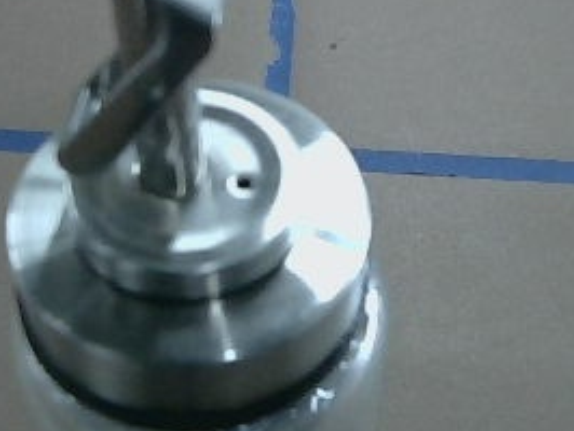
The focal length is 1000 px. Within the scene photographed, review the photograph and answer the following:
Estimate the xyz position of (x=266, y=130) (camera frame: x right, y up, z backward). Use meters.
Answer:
(-0.003, 0.012, -0.141)

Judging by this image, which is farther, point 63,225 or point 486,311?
point 486,311

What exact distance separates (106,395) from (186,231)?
0.085ft

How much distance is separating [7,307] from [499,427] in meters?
0.156

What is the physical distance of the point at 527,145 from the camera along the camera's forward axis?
0.366m

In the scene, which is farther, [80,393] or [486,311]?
[486,311]

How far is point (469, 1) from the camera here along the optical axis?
0.411m

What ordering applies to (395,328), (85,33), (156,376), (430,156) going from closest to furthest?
(156,376), (395,328), (430,156), (85,33)

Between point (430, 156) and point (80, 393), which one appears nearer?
point (80, 393)

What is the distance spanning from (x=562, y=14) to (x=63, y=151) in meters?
0.322

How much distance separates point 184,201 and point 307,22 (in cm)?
28.1

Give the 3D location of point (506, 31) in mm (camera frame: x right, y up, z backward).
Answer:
(89, 75, -401)

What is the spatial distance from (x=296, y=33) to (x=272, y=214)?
10.77 inches

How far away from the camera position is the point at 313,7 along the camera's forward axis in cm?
40.5

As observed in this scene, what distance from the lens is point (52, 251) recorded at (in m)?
0.136

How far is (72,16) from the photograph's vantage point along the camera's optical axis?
398mm

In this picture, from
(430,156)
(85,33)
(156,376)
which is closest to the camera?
(156,376)

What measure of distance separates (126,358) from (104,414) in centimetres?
1.4

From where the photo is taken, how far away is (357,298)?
0.466 feet

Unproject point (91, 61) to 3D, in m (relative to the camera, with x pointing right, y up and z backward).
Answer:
(-0.076, 0.060, -0.384)

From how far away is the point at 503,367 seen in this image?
31.3cm

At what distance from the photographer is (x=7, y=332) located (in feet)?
1.032

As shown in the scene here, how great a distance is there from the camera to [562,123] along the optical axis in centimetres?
37.2
